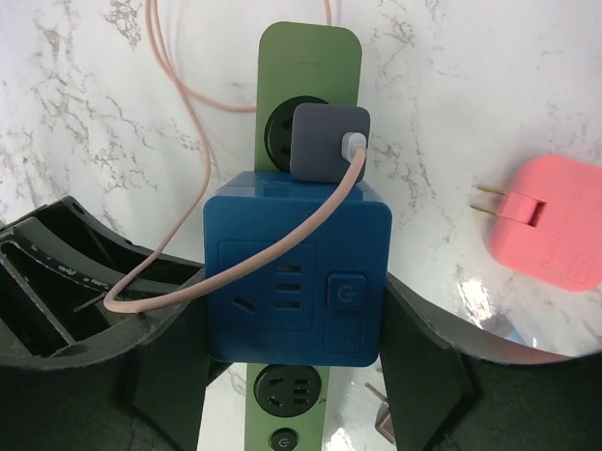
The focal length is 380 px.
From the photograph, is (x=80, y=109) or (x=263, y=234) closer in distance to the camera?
(x=263, y=234)

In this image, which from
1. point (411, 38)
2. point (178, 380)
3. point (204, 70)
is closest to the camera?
point (178, 380)

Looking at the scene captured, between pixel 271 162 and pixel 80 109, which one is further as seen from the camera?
pixel 80 109

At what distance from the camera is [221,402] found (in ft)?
0.90

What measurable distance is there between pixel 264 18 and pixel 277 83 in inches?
5.63

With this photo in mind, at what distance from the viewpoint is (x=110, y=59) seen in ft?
1.05

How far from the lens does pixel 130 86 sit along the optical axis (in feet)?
1.02

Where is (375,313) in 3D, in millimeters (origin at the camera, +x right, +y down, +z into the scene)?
(24, 28, 122)

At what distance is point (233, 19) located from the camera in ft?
0.93

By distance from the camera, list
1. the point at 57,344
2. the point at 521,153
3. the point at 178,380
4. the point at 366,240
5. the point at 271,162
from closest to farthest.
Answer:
the point at 178,380, the point at 366,240, the point at 57,344, the point at 271,162, the point at 521,153

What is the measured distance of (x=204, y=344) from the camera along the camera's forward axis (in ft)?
0.40

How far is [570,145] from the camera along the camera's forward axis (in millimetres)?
211

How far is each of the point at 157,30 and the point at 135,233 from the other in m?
0.17

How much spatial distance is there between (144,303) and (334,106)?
0.09 m

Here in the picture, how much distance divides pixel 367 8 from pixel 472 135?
0.364ft

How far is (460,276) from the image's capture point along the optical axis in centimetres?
22.7

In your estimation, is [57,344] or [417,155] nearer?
[57,344]

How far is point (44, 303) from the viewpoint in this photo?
13.3 cm

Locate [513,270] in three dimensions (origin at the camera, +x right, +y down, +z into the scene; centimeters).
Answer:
(12.3, 2.6, 21.8)

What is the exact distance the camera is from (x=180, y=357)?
0.10m

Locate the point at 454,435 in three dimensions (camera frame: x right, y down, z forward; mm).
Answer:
(29, 40, 71)

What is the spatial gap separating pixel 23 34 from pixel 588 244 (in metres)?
0.48

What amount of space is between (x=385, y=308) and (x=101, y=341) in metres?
0.08
